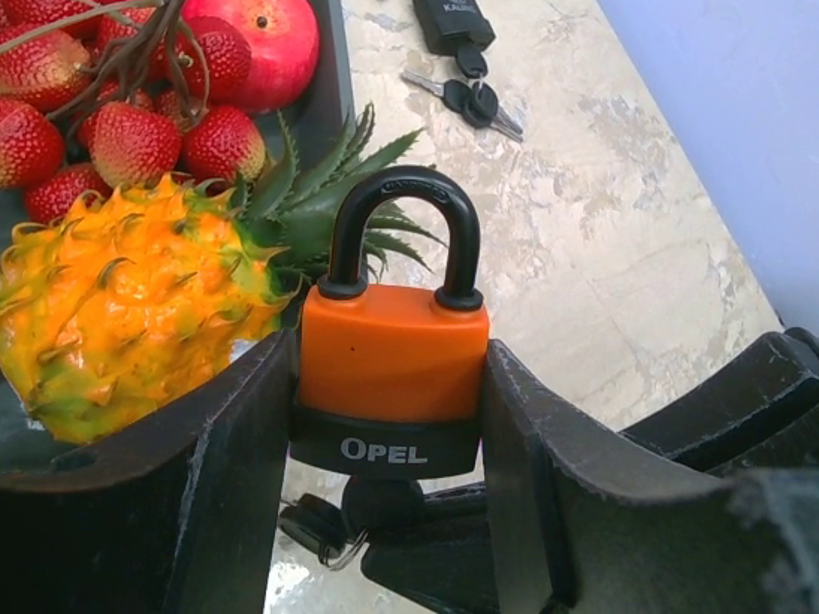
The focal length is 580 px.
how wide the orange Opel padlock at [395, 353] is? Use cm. 4.1 centimetres.
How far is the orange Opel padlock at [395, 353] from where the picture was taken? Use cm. 12.6 centimetres.
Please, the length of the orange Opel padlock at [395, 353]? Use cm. 7.0 centimetres.
